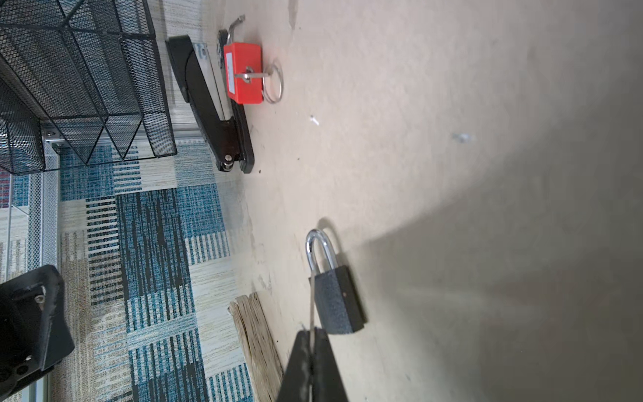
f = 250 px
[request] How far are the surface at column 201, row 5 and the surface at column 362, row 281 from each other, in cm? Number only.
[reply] 50.9
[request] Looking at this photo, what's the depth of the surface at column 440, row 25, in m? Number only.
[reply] 0.068
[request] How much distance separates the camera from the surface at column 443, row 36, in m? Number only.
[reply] 0.067
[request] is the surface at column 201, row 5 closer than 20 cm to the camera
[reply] Nope
